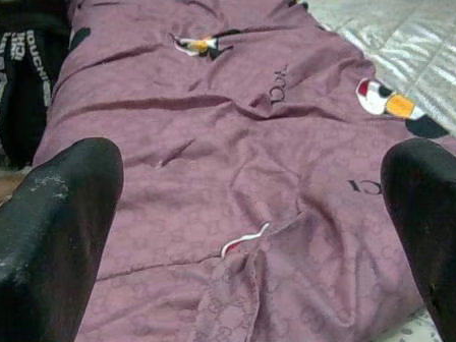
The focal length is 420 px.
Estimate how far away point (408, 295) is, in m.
0.288
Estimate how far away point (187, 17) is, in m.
0.793
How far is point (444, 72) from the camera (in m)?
0.653
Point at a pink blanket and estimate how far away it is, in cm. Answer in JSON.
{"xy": [240, 140], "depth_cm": 47.1}
